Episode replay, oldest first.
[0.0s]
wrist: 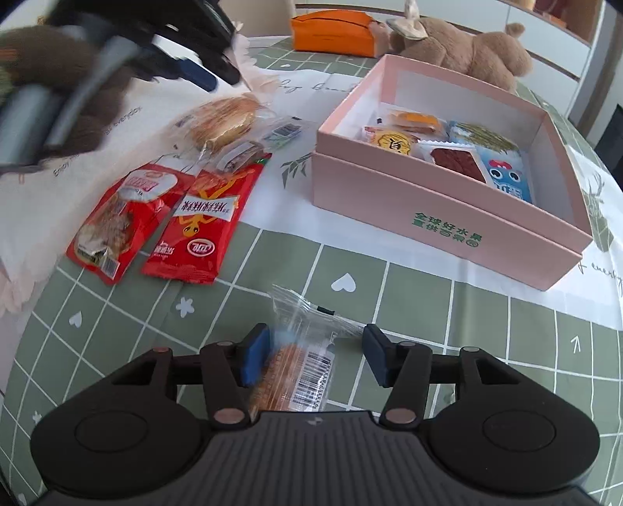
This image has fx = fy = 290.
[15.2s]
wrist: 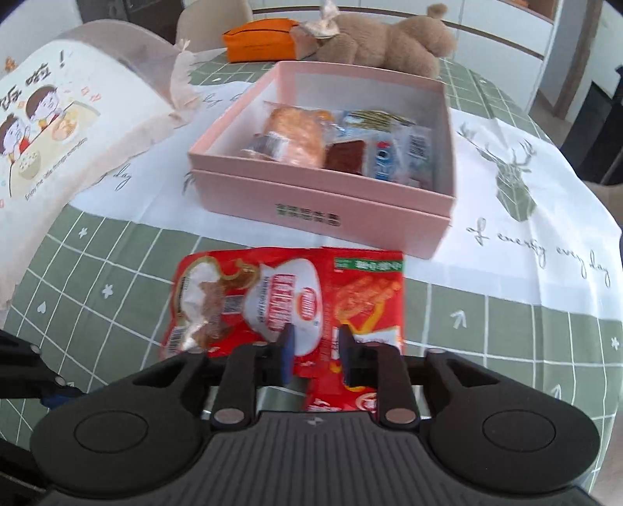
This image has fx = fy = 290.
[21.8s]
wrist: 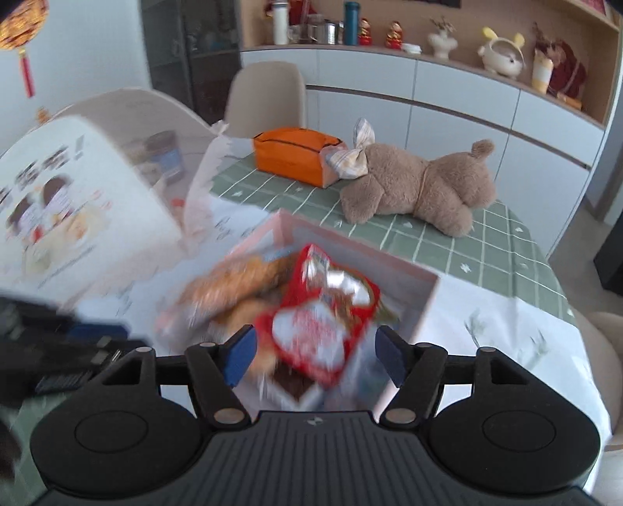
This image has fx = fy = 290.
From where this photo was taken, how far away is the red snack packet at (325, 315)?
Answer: 10 inches.
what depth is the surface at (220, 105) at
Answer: 56 inches.
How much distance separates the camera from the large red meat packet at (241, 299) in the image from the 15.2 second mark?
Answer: 7 inches.
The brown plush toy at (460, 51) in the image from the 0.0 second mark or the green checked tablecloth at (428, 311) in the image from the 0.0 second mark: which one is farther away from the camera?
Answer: The brown plush toy.
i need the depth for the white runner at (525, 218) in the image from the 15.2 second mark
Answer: 9 inches.
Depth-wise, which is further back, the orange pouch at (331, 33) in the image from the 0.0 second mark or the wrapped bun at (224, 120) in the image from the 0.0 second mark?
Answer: The orange pouch.
